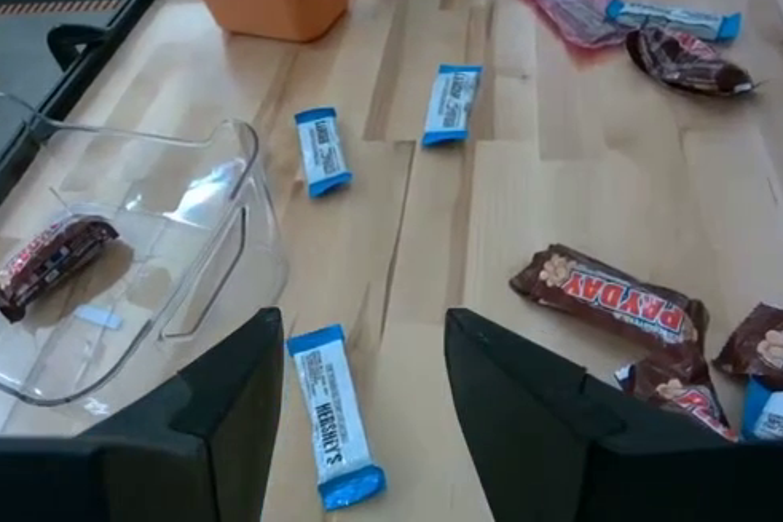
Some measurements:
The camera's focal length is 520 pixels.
Question: if the hand moves 0.09 m straight ahead, does it still fall short of the blue-and-white candy at (334,420)
Yes or no?
Answer: Yes

Question: need to line up on the blue-and-white candy at (334,420), how much each way
Reply in plain English.
Answer: Move the gripper 0.00 m to the left and 0.12 m down.

